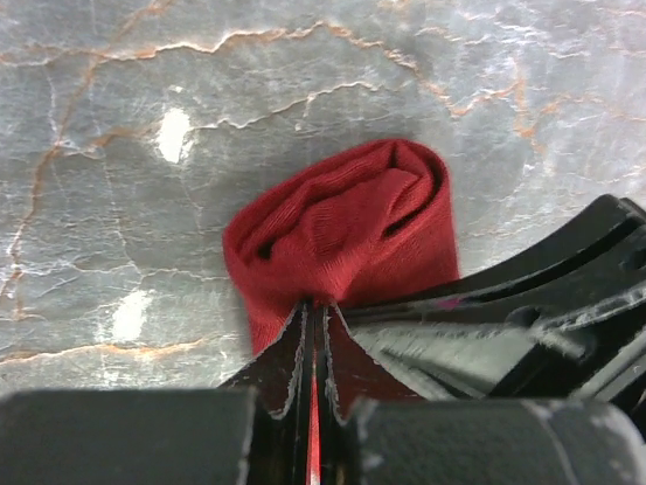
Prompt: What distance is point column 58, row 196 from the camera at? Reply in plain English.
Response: It's 11.6 cm away.

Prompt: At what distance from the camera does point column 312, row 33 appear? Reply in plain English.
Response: It's roughly 13.5 cm from the lens.

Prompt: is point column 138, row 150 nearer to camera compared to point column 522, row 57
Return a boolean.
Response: True

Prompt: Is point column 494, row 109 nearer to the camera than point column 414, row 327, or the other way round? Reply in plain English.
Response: Point column 414, row 327.

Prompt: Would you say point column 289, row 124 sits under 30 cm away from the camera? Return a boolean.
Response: True

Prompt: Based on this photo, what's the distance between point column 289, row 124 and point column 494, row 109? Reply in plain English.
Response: About 9.7 cm apart.

